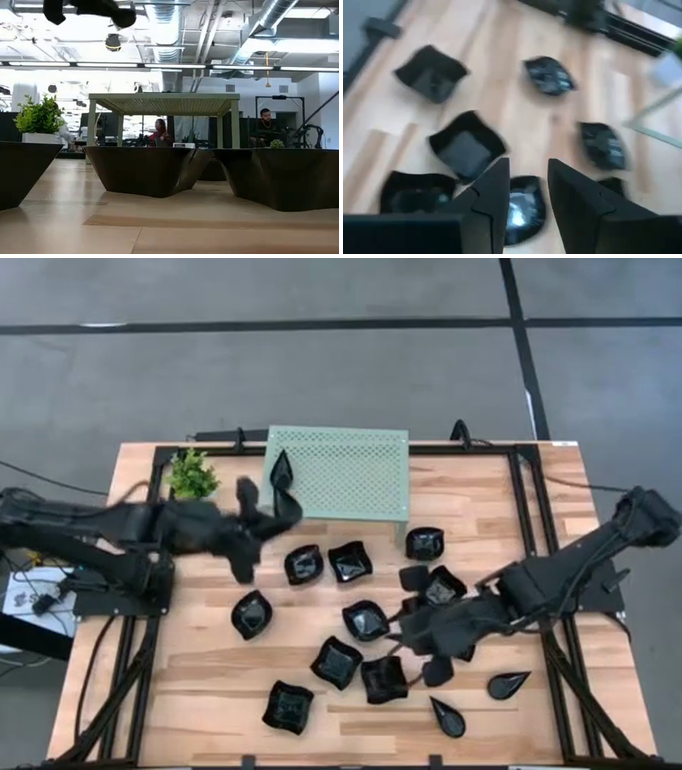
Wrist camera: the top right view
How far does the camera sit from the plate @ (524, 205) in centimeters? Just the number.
31.4
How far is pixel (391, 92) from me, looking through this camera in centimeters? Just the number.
35.7
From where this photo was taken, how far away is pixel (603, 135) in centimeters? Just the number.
40.1
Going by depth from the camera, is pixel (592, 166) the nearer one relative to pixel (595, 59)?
yep
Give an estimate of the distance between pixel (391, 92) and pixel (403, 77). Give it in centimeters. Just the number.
3.3
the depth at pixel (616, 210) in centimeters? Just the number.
6.1
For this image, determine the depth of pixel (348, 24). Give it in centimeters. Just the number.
39.6
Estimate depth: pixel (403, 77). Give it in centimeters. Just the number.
35.1
